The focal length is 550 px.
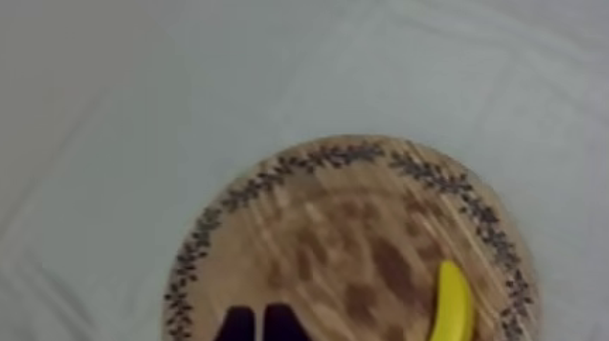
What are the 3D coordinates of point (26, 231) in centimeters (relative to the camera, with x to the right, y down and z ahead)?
(-30.3, 6.7, 53.8)

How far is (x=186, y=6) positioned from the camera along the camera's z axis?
622 mm

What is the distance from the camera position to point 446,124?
49.2 centimetres

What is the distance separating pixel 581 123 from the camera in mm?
464

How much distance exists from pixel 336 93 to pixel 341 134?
0.05m

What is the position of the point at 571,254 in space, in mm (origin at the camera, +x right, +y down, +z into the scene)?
(229, 70, 421)

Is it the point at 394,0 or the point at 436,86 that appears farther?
the point at 394,0

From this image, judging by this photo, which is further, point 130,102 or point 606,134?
point 130,102

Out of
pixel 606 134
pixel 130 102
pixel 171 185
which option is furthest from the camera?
pixel 130 102

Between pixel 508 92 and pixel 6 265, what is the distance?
1.803 ft

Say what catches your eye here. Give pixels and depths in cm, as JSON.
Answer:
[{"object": "board", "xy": [334, 245], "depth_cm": 46.7}]

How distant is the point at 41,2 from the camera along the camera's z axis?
0.47 metres

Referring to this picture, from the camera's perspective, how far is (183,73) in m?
0.58

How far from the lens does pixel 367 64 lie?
0.54 m

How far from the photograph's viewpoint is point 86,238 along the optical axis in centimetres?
52.0

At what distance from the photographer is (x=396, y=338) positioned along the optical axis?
42.3 centimetres

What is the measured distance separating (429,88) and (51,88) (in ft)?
1.26

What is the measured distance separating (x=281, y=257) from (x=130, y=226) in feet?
0.52
